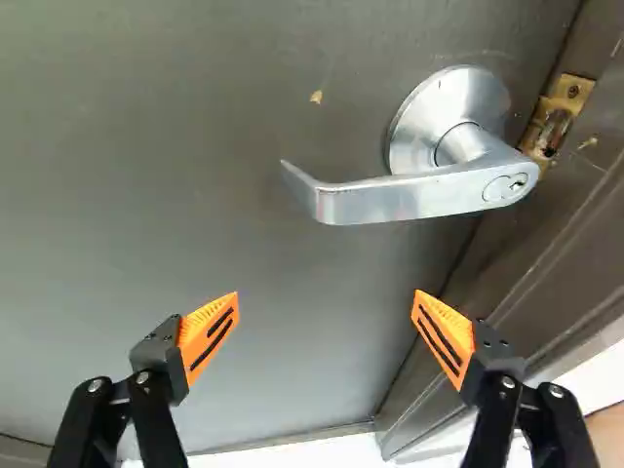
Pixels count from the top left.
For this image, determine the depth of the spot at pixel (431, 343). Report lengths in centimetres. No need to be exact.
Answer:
~15 centimeters
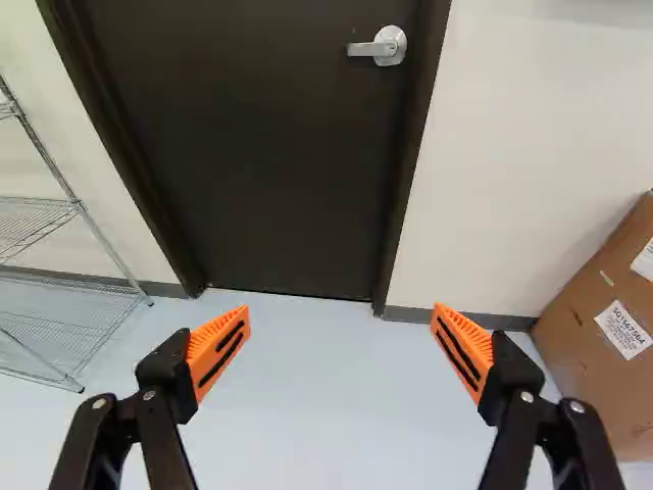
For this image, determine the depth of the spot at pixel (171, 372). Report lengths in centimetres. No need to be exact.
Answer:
~10 centimeters
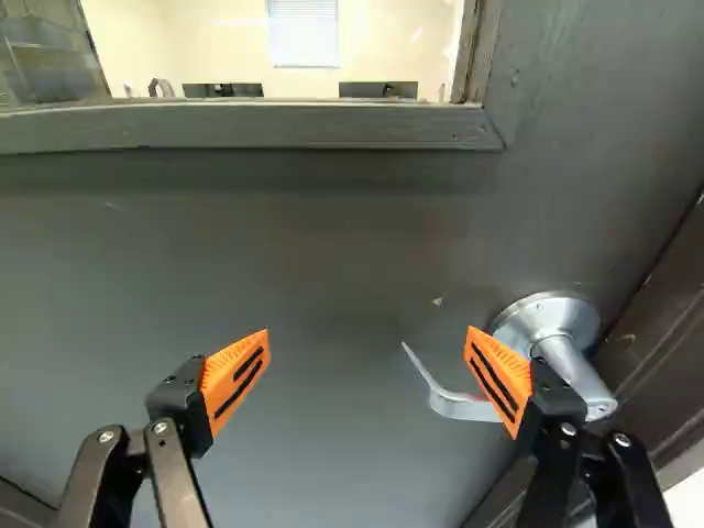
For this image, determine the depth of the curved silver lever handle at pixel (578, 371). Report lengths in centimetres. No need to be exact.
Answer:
~18 centimeters
